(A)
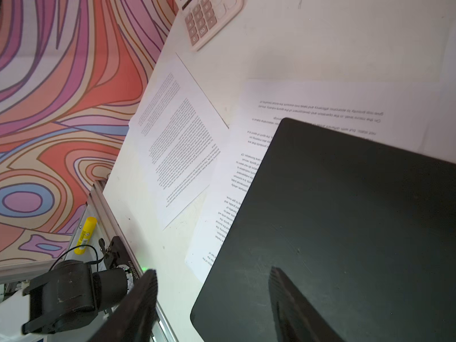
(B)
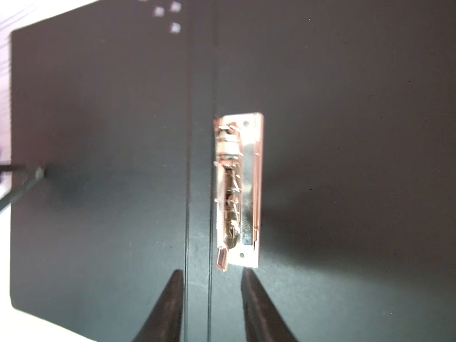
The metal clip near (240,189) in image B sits 14.0 cm from the camera.
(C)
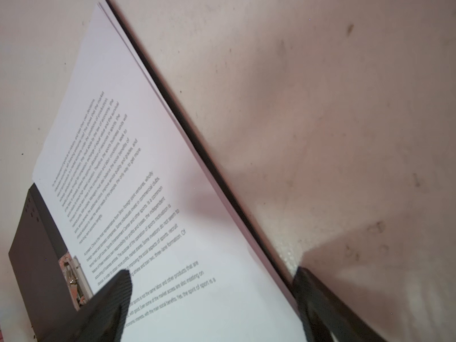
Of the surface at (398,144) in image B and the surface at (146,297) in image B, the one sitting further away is the surface at (146,297) in image B.
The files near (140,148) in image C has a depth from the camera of 14.0 cm.
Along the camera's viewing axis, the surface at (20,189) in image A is 42.7 cm out.
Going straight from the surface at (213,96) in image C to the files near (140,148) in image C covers 7.1 cm.
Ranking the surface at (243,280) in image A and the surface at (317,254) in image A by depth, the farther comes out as the surface at (243,280) in image A.
